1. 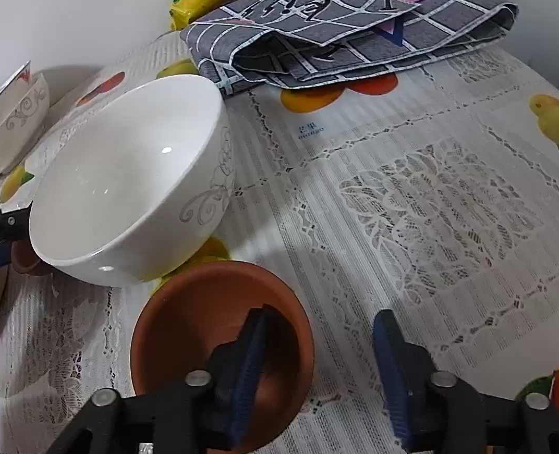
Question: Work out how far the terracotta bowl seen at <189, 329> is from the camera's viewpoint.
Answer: 5.0 inches.

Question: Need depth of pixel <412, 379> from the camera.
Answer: 2.6 inches.

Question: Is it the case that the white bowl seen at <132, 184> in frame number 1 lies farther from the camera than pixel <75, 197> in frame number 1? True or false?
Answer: True.

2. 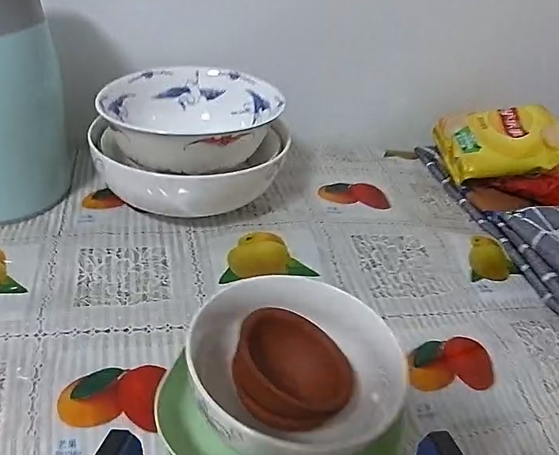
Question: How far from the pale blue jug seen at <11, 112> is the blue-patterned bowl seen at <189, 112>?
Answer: 8.1 inches.

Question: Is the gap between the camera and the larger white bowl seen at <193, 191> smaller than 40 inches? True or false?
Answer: True.

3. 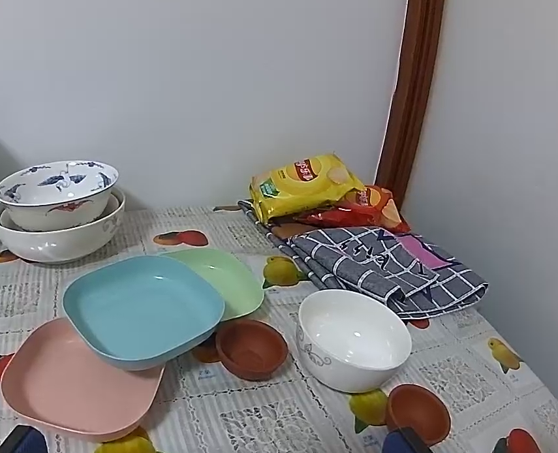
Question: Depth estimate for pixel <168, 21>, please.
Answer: 22.8 inches.

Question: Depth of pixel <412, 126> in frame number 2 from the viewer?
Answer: 26.2 inches.

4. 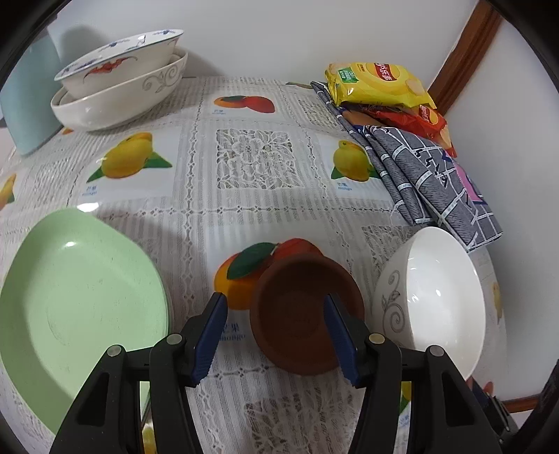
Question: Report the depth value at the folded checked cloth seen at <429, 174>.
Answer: 7.1 inches.

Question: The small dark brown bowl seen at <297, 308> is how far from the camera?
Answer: 5.0 inches.

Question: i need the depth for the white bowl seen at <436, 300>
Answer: 5.9 inches.

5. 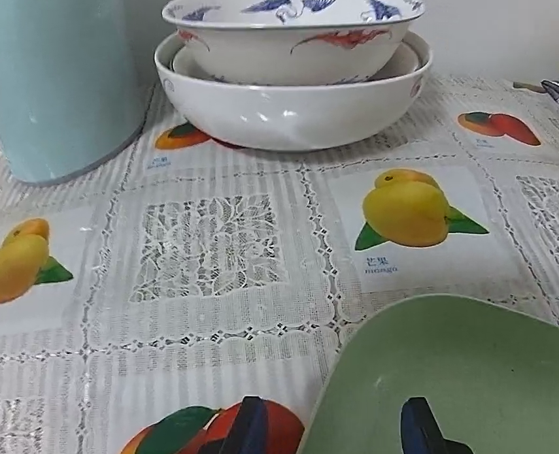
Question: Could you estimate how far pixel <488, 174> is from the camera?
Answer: 10.3 inches.

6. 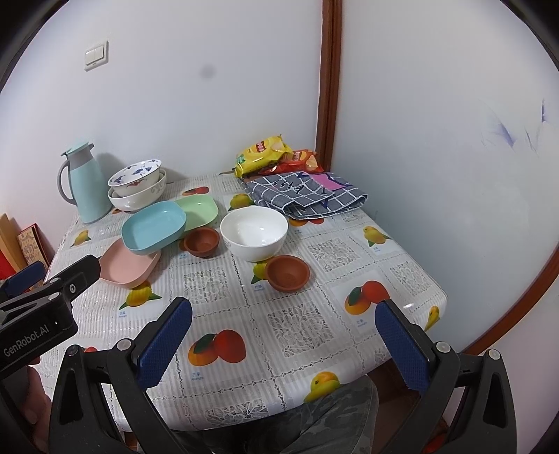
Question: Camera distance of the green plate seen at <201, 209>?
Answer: 19.9 inches.

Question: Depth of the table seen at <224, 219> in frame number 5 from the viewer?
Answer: 9.1 inches.

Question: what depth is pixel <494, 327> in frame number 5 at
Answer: 5.6 inches.

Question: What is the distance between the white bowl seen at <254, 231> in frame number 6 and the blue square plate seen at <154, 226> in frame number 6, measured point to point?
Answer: 8.8 inches.

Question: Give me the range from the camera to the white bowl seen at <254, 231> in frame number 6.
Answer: 17.0 inches.

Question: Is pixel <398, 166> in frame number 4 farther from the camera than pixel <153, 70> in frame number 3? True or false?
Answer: False.

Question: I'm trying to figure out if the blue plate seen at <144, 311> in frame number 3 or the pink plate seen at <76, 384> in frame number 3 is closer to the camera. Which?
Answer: The pink plate.

